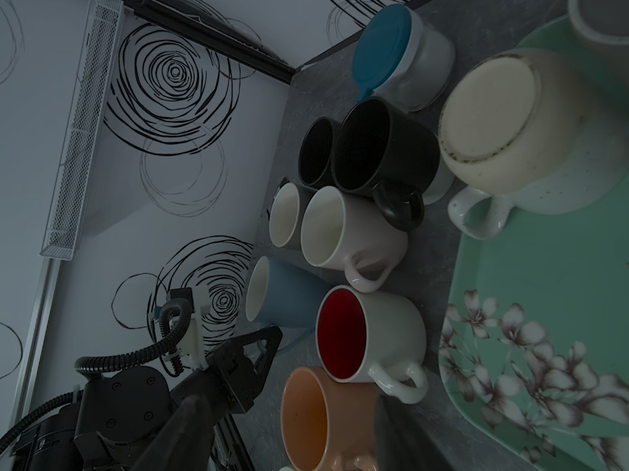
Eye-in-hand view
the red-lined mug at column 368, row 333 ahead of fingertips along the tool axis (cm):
15.9
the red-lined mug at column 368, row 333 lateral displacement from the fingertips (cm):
6.9 right
